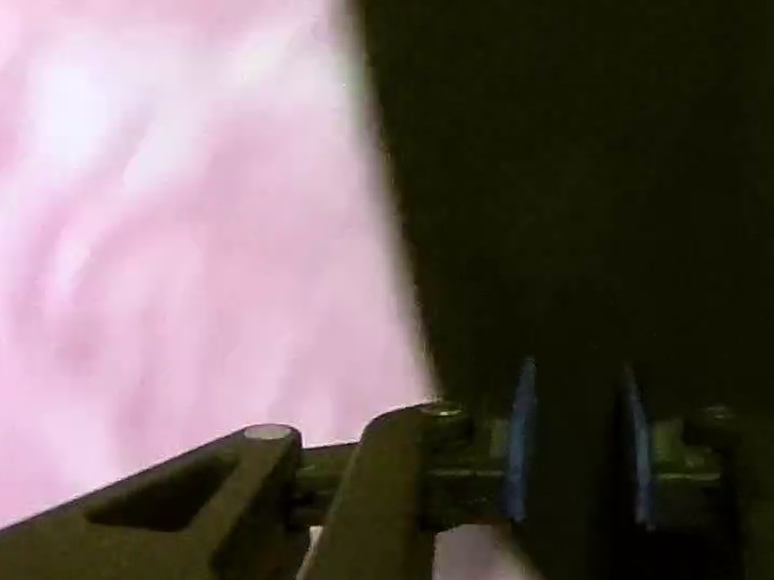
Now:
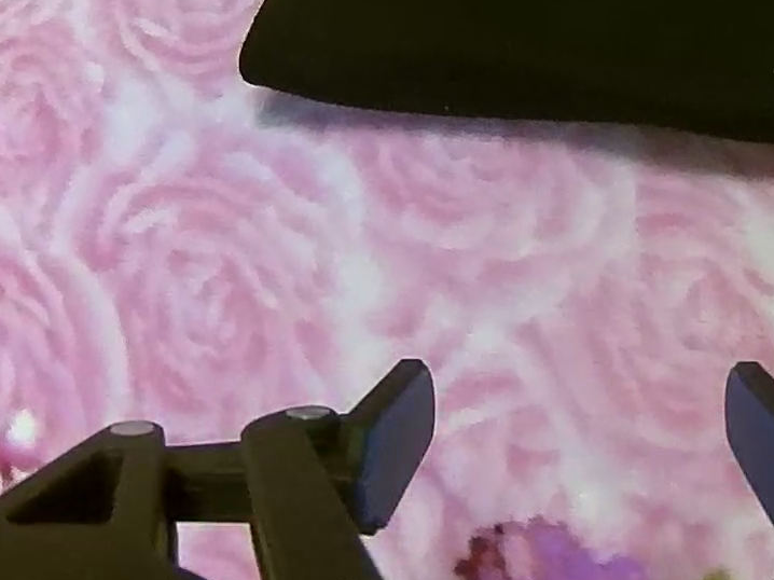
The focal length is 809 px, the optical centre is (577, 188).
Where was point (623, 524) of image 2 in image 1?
out of view
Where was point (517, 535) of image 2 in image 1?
out of view
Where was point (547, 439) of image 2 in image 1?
out of view
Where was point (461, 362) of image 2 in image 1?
hidden
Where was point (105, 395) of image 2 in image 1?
out of view
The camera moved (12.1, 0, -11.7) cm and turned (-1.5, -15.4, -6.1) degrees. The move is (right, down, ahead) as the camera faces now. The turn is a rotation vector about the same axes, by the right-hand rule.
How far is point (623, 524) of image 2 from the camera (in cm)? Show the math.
Match in image 1: out of view, so can't triangulate
Estimated depth ≈ 25.4 cm
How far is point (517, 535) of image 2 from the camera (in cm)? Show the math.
Match in image 1: out of view, so can't triangulate
Estimated depth ≈ 25.3 cm
